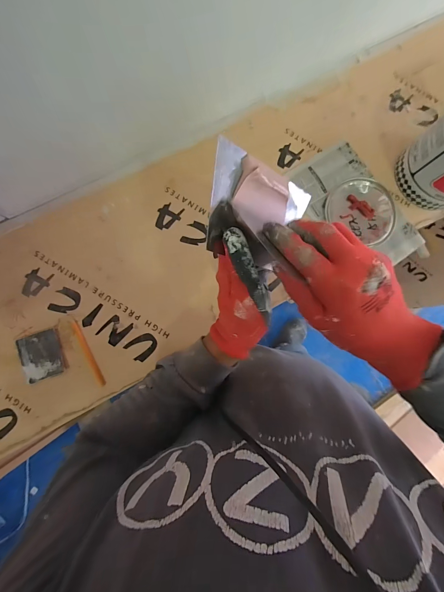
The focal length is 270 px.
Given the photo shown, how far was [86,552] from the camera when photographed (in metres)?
0.182

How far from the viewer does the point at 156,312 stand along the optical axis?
56.6 centimetres

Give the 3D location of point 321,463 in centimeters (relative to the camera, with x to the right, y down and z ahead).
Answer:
(8.2, 13.8, 22.4)

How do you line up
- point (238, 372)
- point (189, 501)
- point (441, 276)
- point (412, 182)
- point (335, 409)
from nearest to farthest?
point (189, 501) → point (335, 409) → point (238, 372) → point (412, 182) → point (441, 276)

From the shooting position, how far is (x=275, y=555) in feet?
0.526

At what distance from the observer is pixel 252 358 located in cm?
40.3

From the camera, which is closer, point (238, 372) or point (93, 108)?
point (238, 372)

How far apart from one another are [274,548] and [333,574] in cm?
3.3

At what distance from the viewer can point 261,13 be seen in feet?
1.856

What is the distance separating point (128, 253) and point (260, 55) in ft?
1.713

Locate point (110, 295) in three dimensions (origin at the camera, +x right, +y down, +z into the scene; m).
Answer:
(-0.229, -0.001, 0.558)

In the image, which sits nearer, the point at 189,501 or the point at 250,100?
the point at 189,501

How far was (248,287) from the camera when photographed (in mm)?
267

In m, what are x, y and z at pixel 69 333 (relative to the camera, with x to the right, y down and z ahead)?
(-0.309, 0.076, 0.550)

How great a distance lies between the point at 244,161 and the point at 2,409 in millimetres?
620

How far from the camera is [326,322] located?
24.0 centimetres

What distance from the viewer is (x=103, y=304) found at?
1.817 feet

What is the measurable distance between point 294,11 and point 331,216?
1.402ft

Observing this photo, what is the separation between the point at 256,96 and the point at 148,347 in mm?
611

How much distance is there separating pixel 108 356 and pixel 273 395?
367mm

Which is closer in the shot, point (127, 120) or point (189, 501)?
point (189, 501)

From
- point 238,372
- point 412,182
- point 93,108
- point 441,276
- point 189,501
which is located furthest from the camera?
point 441,276

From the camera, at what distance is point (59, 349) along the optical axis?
1.781 feet
